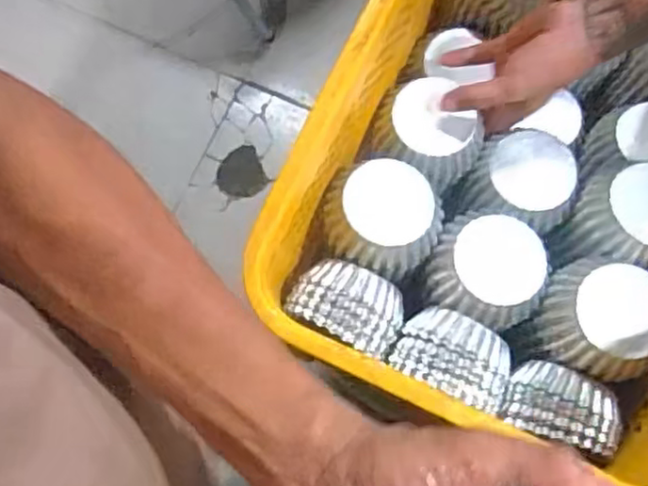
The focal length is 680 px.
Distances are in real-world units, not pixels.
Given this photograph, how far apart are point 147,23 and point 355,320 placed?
106.6 cm

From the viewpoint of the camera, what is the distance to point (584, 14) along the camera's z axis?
0.566m

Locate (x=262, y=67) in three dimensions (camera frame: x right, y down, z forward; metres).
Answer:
(-0.130, -0.371, 1.442)

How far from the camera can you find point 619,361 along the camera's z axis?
1.787ft

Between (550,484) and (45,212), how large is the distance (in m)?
0.237

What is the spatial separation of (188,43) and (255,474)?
1264 millimetres

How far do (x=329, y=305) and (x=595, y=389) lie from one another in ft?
0.750

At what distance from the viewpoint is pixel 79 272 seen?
12.03 inches

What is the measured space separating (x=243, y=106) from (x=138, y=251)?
1137 mm

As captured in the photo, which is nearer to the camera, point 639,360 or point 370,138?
point 639,360

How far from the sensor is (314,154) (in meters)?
0.508

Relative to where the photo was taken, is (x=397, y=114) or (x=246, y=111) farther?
(x=246, y=111)

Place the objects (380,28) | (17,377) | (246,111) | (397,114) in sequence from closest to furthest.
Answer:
(17,377) < (380,28) < (397,114) < (246,111)

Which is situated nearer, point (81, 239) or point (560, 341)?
point (81, 239)

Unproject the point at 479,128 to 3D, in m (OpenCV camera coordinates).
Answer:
(0.147, -0.108, 0.649)

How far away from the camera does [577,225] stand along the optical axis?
0.624 m

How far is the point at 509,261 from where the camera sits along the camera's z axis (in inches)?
22.74

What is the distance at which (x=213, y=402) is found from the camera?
11.77 inches

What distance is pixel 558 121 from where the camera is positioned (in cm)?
72.7

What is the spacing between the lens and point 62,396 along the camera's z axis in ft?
0.928

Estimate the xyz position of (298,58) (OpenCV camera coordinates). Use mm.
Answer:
(-55, -386, 1435)

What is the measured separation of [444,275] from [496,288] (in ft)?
0.148

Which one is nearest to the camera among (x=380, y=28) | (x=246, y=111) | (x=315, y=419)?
(x=315, y=419)
